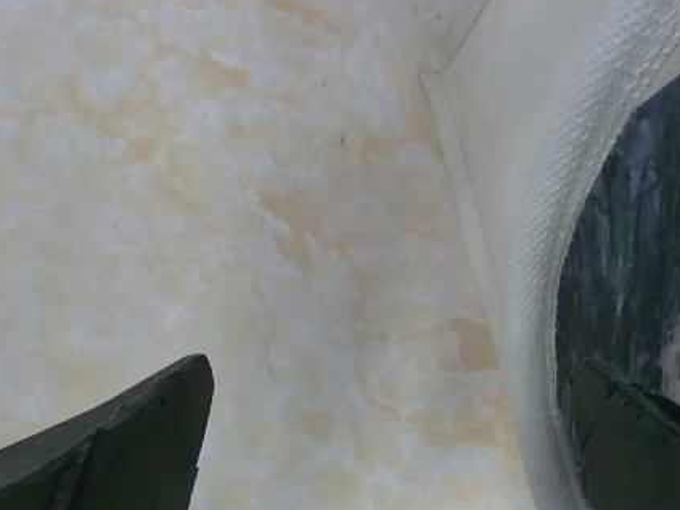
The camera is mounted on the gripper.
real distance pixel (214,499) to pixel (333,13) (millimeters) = 270
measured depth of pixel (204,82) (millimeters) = 355
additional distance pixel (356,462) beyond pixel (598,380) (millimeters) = 190
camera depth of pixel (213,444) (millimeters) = 320
